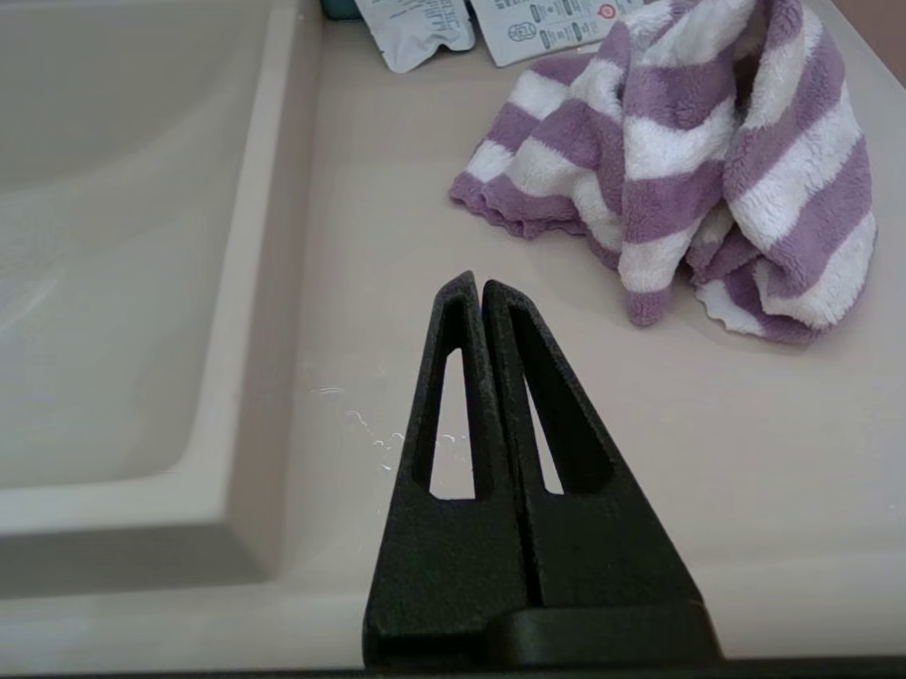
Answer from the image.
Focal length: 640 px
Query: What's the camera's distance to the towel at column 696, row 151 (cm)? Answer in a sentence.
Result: The towel at column 696, row 151 is at a depth of 26.2 centimeters.
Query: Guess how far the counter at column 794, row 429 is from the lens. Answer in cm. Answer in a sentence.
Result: From the lens, the counter at column 794, row 429 is about 26.6 centimeters away.
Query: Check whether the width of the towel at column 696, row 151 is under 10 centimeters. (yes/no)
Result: No.
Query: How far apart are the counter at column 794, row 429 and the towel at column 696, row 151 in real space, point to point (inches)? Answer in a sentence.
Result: distance from the counter at column 794, row 429 to the towel at column 696, row 151 is roughly 4.8 inches
